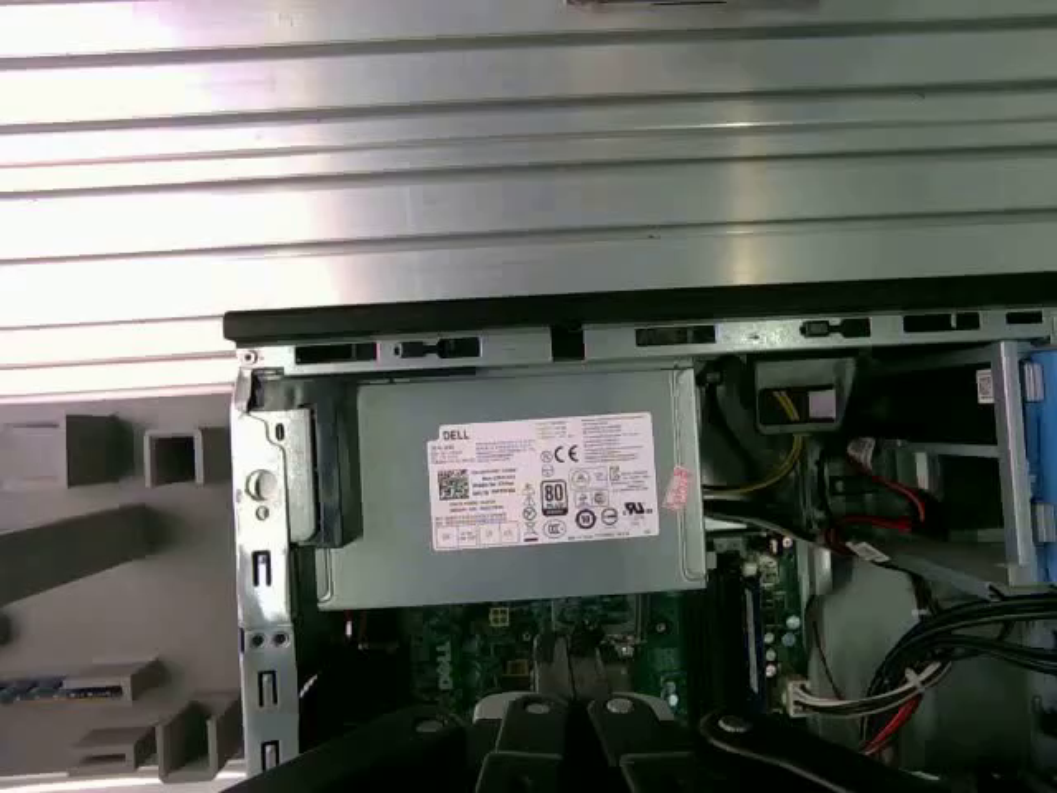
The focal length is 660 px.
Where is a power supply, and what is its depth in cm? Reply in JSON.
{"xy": [529, 486], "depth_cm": 22.4}
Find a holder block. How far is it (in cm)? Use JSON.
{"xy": [99, 547], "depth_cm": 33.2}
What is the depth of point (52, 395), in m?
0.381
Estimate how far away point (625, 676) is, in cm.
36.1
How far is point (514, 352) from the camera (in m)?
0.215
